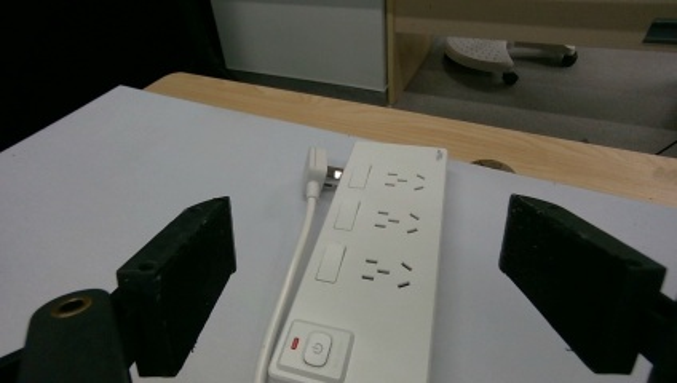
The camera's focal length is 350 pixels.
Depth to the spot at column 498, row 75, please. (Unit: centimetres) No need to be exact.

Its depth is about 163 cm.

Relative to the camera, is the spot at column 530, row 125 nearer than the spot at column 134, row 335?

Nope

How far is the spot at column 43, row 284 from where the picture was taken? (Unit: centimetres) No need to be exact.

Roughly 28 cm from the viewpoint.

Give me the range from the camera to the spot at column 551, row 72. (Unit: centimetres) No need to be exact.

160 cm or so.

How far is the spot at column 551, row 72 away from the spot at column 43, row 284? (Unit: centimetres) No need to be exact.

The distance is about 191 cm.

